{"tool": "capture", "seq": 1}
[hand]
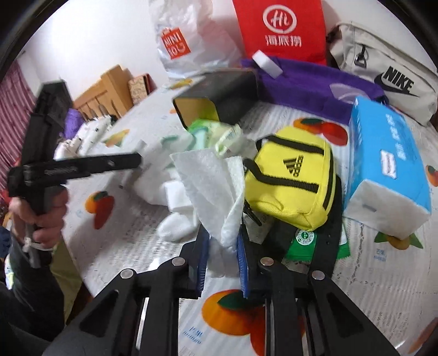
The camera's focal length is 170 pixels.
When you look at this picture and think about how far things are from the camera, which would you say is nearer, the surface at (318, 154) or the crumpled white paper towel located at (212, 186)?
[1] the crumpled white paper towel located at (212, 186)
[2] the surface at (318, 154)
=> 1
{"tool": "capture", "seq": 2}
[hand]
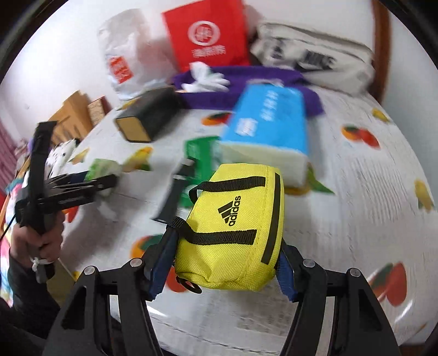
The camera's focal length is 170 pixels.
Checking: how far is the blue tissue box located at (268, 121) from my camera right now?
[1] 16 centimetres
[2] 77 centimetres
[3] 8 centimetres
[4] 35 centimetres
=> 1
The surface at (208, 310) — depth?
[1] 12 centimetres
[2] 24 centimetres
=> 1
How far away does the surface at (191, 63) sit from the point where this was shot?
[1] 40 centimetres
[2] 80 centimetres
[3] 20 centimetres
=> 1
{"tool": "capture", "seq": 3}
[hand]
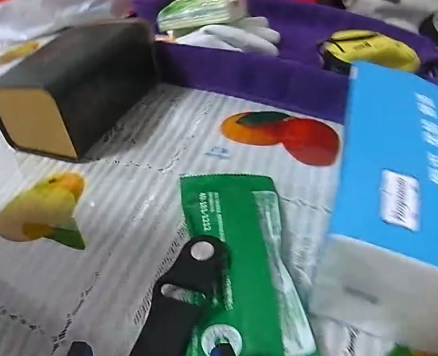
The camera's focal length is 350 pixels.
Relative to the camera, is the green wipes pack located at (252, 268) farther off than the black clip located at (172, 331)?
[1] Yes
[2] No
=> 1
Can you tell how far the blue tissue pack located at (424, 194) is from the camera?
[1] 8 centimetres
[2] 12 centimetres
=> 2
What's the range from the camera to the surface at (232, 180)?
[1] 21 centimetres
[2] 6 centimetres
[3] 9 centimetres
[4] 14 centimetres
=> 1
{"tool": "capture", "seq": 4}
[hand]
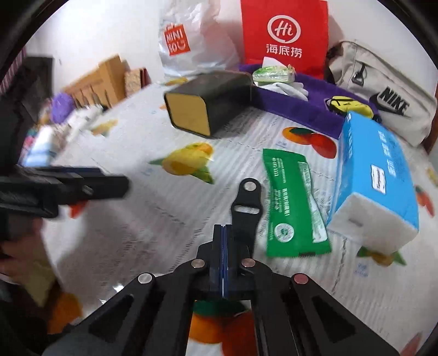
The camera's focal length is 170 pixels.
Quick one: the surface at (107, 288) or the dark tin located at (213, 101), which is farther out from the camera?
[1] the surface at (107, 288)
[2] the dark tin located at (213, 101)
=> 2
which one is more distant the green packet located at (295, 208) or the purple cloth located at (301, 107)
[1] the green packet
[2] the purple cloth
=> 2
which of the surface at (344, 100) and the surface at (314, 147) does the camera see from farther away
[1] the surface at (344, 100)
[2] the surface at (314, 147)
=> 1
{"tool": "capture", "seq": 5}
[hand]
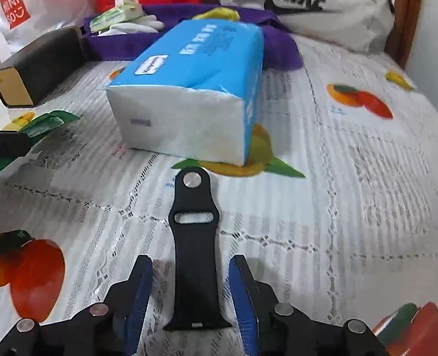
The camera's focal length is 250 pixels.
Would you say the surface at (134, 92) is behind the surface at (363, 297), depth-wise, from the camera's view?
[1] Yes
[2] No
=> 1
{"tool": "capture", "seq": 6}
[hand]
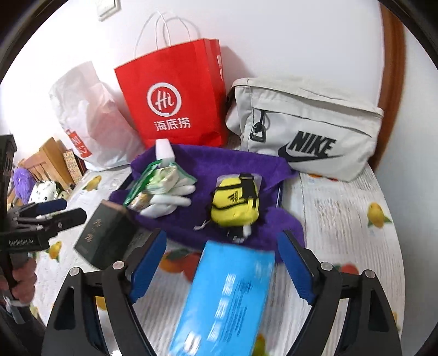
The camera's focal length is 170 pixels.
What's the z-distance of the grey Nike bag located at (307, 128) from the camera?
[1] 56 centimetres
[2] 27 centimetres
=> 2
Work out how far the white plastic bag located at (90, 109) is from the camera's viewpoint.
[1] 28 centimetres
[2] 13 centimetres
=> 1
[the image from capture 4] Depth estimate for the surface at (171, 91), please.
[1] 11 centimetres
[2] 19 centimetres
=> 2
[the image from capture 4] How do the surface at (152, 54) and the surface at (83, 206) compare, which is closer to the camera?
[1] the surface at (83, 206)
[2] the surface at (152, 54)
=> 1
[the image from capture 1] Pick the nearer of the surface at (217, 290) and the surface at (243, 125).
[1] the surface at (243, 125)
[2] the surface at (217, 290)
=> 2
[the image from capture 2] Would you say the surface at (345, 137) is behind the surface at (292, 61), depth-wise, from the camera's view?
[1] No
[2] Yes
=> 1
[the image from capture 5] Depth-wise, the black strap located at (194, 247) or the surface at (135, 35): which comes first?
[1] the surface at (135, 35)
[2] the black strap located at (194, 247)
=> 2
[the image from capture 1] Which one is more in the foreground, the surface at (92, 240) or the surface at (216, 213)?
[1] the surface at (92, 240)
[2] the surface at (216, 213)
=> 2
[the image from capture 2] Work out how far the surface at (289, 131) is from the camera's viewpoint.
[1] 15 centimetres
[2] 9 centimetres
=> 1
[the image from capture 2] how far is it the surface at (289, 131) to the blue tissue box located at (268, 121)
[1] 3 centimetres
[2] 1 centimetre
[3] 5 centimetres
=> 1
